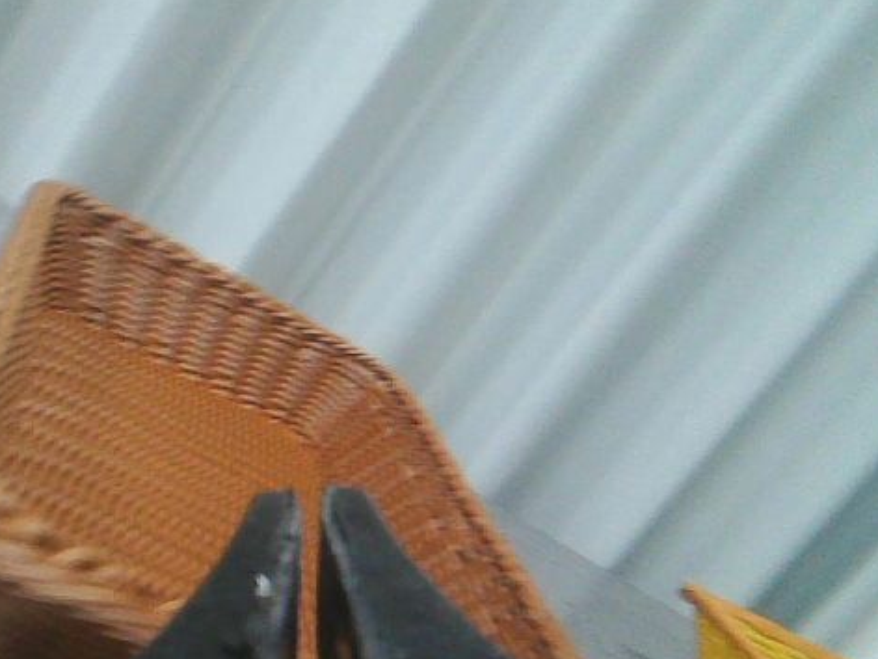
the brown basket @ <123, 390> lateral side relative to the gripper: left
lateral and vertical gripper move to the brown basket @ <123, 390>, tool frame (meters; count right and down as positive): (-0.08, 0.10)
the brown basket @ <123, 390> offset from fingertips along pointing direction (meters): 0.30
